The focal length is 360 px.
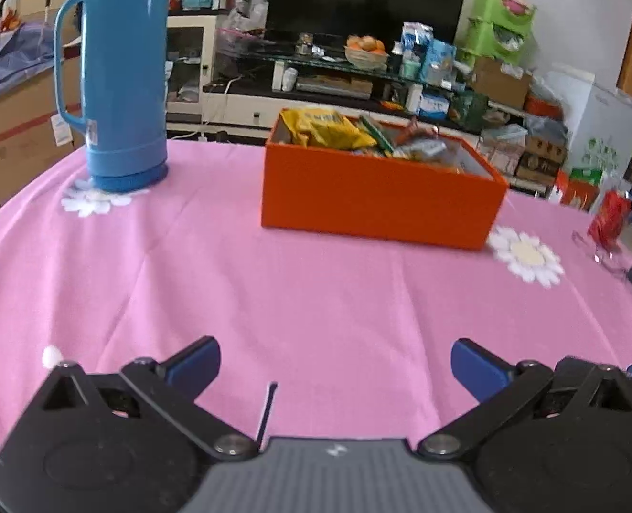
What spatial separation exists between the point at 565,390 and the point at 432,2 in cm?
201.8

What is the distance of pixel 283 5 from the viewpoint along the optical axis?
1.561 m

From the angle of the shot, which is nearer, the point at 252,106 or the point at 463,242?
the point at 463,242

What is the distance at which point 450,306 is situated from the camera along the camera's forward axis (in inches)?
13.64

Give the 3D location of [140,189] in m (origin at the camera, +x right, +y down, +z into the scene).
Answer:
(-0.251, -0.094, 0.460)

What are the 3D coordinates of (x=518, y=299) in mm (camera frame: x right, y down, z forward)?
(236, 51, 368)

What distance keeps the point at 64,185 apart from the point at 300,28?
164.2 centimetres

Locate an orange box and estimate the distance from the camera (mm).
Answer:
(378, 194), 388 mm

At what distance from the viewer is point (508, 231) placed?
1.651ft

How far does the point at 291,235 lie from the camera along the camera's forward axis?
1.352 ft

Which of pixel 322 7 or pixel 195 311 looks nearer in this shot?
pixel 195 311

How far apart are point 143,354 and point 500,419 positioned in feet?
0.853

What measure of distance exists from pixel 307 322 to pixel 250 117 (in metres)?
1.525

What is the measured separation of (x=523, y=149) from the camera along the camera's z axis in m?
1.582

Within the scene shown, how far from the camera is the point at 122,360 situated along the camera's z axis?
242mm

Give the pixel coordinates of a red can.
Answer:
[610,219]

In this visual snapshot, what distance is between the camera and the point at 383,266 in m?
0.387

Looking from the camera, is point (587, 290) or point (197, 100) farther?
point (197, 100)

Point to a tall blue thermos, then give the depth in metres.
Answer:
(122, 65), 0.365 metres

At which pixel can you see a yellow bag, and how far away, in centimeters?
[323, 127], 42.2 centimeters

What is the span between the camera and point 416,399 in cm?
25.3
